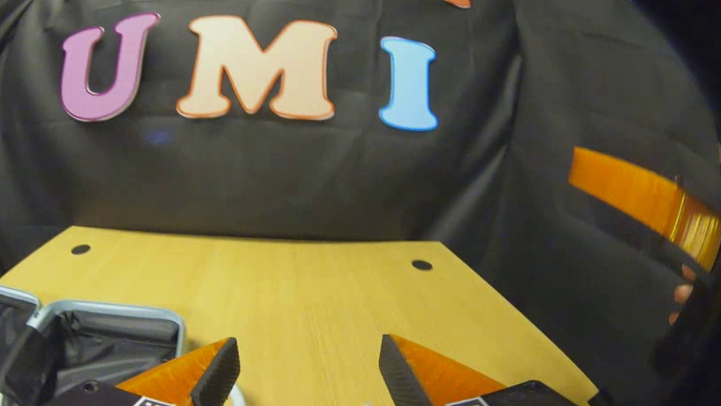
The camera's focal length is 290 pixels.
Next, the distance between pixel (471, 216) and pixel (75, 272). Use centimeters. Round it. Number only.

102

Depth reading at the wooden desk near (277, 287)? Use centimeters. Round it. Number only.

47

What is the distance between the camera and pixel (471, 216)? Use centimeters. Round it. Number only.

81

